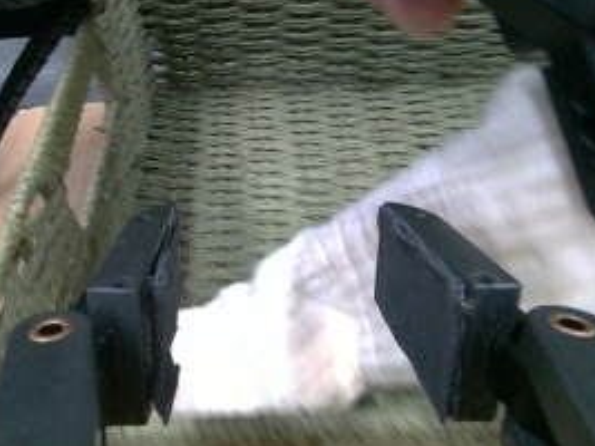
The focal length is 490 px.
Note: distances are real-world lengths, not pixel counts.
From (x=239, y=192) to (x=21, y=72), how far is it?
16.3 centimetres

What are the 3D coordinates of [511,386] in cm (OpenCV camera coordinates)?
(3.1, 2.4, 7.5)

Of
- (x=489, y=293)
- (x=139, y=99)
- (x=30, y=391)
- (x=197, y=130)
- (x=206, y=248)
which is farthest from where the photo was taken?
(x=197, y=130)

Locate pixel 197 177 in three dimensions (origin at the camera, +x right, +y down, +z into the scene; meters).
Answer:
(-0.063, -0.028, 0.295)

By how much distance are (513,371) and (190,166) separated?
0.827 feet

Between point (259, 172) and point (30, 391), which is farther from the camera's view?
point (259, 172)

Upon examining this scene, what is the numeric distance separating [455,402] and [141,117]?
0.264 m

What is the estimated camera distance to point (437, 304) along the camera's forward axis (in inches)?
3.21

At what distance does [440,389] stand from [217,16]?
0.267 metres

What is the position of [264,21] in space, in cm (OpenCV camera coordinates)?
(-2.1, -12.5, 29.5)

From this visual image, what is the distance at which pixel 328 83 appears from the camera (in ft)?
1.113

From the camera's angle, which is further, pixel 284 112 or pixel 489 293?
pixel 284 112

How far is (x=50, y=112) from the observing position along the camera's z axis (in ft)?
0.539

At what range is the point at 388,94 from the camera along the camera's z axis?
0.346 meters

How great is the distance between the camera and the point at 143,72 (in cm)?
29.5

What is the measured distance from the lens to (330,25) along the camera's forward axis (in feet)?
0.996

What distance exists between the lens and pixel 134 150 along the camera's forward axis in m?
0.279

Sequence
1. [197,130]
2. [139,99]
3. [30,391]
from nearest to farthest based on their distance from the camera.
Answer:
[30,391] < [139,99] < [197,130]

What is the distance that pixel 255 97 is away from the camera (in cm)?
33.6

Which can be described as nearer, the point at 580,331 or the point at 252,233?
the point at 580,331

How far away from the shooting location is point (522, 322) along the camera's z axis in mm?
75

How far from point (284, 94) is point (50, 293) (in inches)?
8.84

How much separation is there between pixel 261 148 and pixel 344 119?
0.061 m
